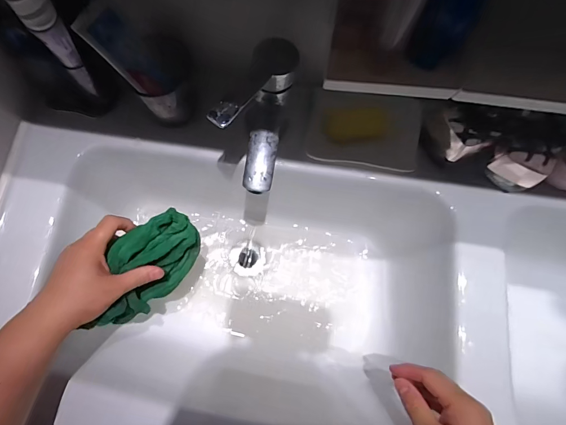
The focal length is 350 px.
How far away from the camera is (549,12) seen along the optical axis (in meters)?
0.392

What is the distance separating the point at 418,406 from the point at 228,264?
1.032 feet

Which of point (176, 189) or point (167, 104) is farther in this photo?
point (176, 189)

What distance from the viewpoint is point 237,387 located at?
1.436 ft

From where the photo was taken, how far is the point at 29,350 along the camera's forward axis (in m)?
0.268

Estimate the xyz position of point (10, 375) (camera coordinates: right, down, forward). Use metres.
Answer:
(-0.224, 0.134, 0.256)

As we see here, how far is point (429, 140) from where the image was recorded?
1.505 ft

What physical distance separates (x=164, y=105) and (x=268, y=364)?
37.2cm

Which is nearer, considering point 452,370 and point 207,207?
point 452,370

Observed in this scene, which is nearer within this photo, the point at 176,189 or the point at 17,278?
the point at 17,278

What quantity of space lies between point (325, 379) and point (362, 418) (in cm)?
7.6

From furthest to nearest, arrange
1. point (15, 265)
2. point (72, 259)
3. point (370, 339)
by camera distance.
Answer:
point (370, 339), point (15, 265), point (72, 259)

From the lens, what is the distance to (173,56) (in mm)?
383

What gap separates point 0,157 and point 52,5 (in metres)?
0.225

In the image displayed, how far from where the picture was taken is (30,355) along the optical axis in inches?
10.59

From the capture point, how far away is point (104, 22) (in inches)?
13.07

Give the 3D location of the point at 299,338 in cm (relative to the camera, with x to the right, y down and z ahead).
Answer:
(2.3, 19.6, 54.8)

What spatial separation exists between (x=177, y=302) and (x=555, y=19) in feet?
1.859

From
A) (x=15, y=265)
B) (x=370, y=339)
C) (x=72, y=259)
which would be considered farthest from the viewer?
(x=370, y=339)

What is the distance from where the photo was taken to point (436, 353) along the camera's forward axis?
1.464ft

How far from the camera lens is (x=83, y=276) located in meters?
0.311

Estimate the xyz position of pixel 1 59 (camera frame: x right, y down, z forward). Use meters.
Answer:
(-0.332, -0.181, 0.366)

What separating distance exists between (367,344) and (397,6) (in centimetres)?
43.1
